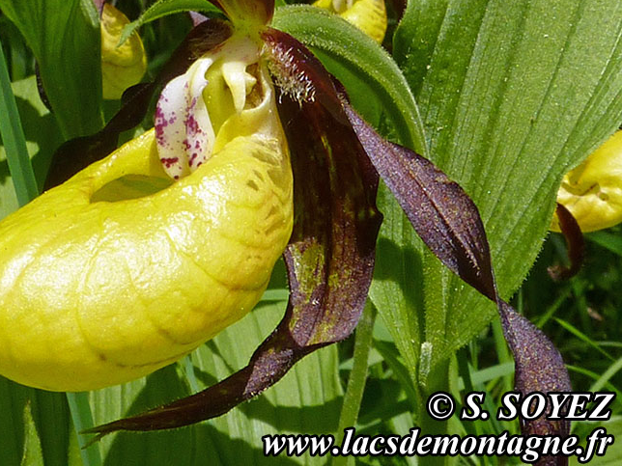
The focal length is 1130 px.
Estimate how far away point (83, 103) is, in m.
0.14
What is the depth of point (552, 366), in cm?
10.2
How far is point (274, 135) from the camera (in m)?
0.12
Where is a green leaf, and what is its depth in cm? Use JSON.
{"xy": [358, 69], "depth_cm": 11.4}
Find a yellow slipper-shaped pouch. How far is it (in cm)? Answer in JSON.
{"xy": [131, 255], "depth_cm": 10.1}
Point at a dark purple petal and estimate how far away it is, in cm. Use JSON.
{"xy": [308, 257], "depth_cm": 12.2}
